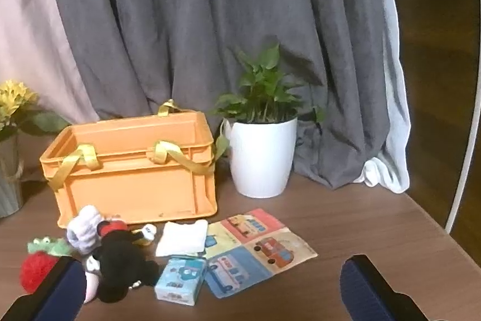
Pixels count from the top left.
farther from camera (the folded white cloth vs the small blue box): the folded white cloth
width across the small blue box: 5.6 cm
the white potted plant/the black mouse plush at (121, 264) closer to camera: the black mouse plush
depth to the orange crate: 54.6 cm
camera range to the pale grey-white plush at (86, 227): 47.4 cm
